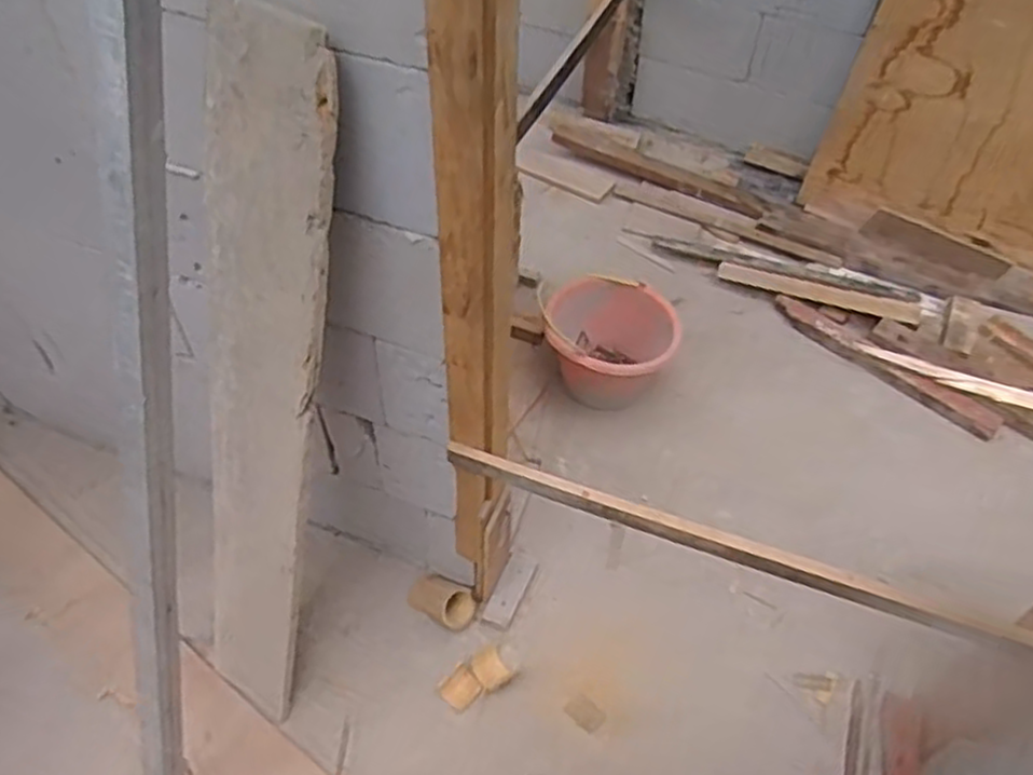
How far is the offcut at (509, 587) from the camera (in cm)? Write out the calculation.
Endpoints: (528, 556), (492, 625)
True size ~ 14.4 cm
Apparent size = sqrt((528 - 492)**2 + (625 - 556)**2) = 78 px
Focal length ~ 820 px
Distance from the camera = focal length * true size / apparent size = 820 * 14.4 / 78 = 151.4 cm
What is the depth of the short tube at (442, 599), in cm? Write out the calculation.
Endpoints: (414, 582), (473, 618)
True size ~ 12.3 cm
Apparent size = sqrt((473 - 414)**2 + (618 - 582)**2) = 69 px
Distance from the camera = focal length * true size / apparent size = 820 * 12.3 / 69 = 146.2 cm
